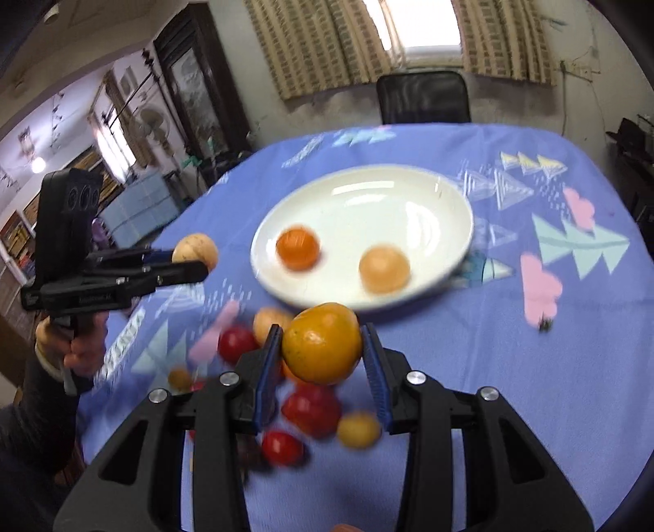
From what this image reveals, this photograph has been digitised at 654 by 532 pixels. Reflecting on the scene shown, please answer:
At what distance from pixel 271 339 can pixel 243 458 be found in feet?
0.36

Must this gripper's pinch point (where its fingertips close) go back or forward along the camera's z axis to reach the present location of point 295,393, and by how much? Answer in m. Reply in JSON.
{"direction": "forward", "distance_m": 0.026}

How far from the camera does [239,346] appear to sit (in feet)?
0.65

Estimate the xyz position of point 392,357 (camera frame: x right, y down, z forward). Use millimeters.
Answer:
(27, 36, 94)

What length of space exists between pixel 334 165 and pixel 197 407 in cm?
48.9

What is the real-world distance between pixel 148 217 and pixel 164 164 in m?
1.84

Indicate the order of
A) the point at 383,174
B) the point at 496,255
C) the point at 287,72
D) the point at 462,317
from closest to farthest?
the point at 462,317 < the point at 496,255 < the point at 383,174 < the point at 287,72

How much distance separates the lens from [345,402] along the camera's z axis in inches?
6.68

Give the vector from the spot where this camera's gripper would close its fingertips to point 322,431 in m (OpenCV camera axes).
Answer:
(-0.002, 0.069, 0.009)

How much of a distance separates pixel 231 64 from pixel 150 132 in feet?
3.02

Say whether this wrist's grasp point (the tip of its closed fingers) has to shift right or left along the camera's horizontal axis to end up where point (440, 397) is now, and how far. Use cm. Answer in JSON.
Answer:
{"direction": "right", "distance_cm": 3.6}

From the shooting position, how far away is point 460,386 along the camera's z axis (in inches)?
5.84

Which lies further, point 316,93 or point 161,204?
point 316,93

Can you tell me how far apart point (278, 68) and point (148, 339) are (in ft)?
5.01

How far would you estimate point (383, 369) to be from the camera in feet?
0.28

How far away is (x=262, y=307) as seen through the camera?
0.876 feet

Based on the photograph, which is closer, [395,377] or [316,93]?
[395,377]

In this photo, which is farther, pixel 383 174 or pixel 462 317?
pixel 383 174

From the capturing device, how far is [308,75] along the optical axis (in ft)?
3.58

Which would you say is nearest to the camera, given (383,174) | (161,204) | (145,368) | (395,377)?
(395,377)

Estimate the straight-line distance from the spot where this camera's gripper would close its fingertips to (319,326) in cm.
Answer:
2.4

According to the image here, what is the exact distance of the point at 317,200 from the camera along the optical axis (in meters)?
0.36

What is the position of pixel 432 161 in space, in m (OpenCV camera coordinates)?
(0.193, -0.189, 0.390)

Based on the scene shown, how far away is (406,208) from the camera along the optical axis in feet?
1.01

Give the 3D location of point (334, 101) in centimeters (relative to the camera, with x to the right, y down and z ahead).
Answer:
(6.1, -96.9, 123.6)

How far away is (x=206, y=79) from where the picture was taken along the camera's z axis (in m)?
1.17
